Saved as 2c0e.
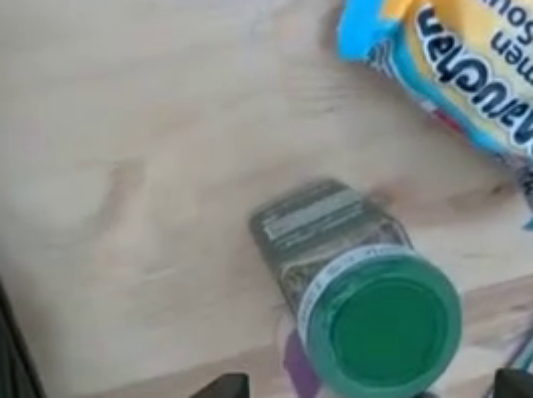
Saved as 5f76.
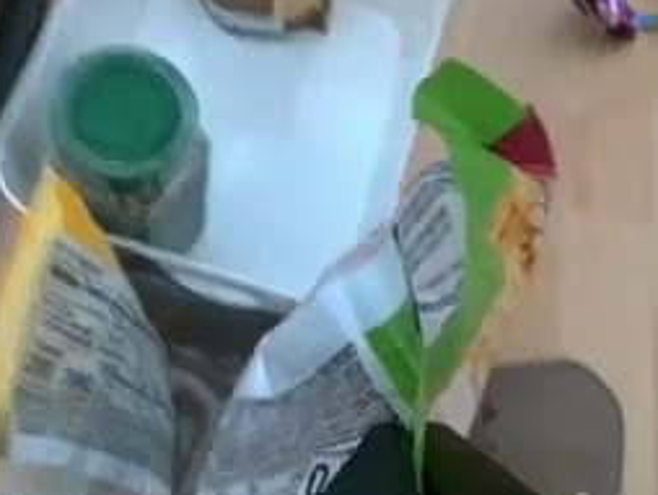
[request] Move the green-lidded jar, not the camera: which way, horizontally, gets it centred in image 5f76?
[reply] Right
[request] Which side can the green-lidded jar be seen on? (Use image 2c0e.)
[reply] Right
